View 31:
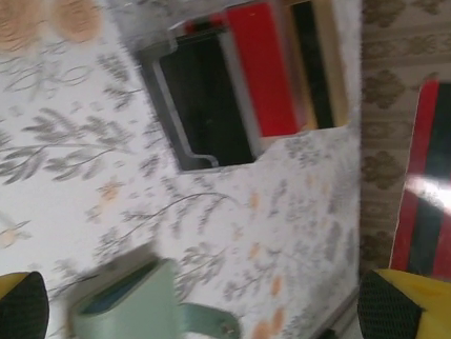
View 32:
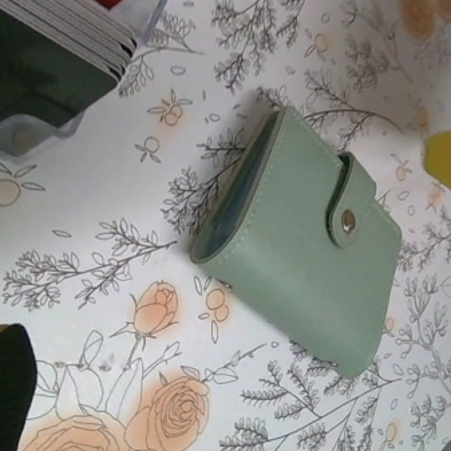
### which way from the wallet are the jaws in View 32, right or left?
left

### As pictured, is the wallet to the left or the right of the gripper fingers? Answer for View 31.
left

